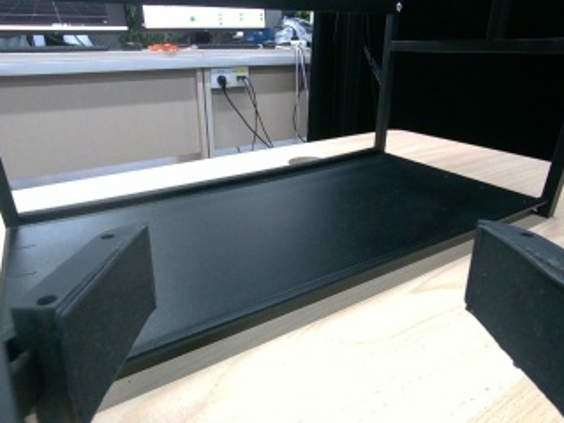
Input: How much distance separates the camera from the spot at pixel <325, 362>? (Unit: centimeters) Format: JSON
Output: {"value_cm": 18.5}
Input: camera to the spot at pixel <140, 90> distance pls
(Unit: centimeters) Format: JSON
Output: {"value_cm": 137.1}
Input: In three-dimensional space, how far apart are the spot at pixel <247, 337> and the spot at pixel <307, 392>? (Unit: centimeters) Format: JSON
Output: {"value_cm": 4.6}
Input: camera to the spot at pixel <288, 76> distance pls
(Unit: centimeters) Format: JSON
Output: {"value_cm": 164.6}
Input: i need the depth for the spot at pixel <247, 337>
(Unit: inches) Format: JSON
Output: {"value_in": 7.9}
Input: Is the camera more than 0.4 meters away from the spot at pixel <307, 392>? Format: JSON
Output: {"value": false}
